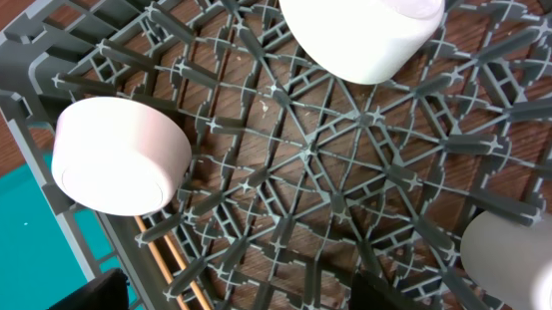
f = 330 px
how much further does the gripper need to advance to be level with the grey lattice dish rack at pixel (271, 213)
Looks like 20.5 centimetres.
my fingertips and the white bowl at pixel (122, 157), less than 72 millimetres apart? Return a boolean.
false
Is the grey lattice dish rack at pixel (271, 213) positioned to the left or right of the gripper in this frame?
My answer: right.
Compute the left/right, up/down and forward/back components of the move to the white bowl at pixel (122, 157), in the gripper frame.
Move the gripper 8.7 centimetres left, 2.2 centimetres down and 14.9 centimetres forward.
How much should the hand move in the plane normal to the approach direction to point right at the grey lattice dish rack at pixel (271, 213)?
Shift 3.2 centimetres right and 10.5 centimetres down.
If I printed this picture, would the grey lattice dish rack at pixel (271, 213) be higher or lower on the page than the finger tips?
In the picture, the grey lattice dish rack at pixel (271, 213) appears higher than the finger tips.
